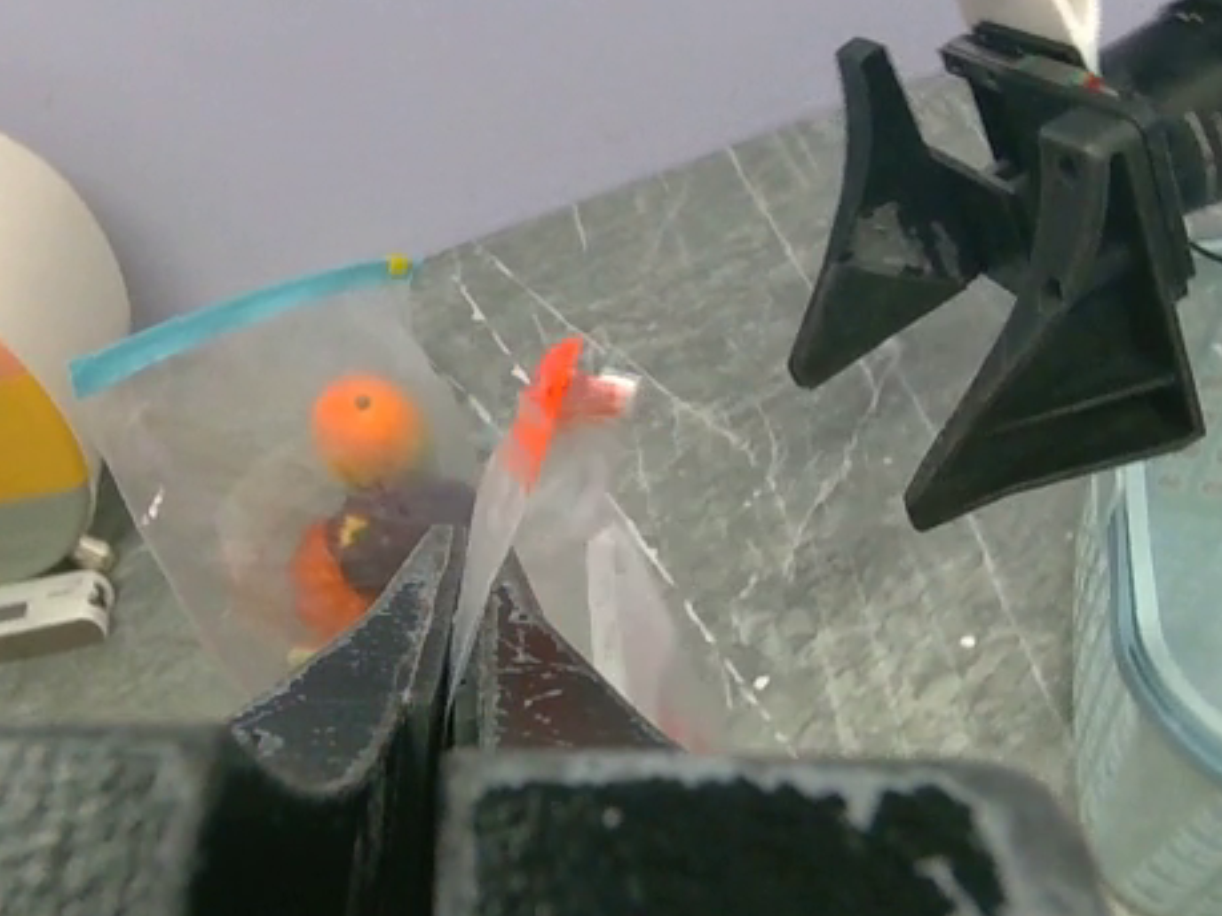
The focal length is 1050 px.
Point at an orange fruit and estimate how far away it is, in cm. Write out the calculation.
Pixel: (368, 424)
Edges: (343, 380), (392, 477)
Apparent span = sqrt((392 - 343)^2 + (477 - 380)^2) = 109 px
Physical span ≈ 5.5 cm
Depth = focal length * physical span / apparent span = 1050 * 5.5 / 109 = 53.0 cm
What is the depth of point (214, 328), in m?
0.46
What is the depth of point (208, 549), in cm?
44.3
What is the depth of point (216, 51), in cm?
66.6
